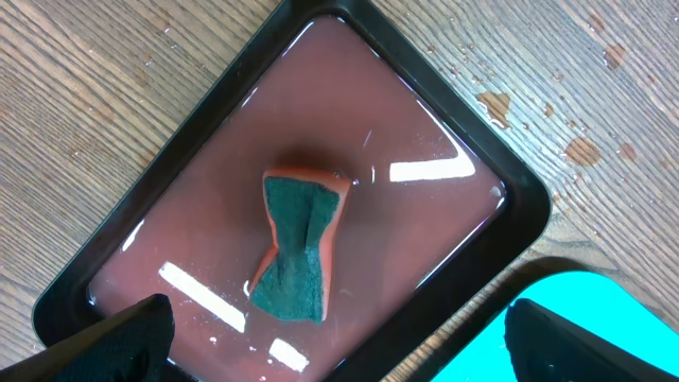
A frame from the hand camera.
Relative to the jaws, the side-to-side position of the sponge is 2.4 cm left.
Along where the gripper points, the separation between its tips and the sponge is 10.0 cm.
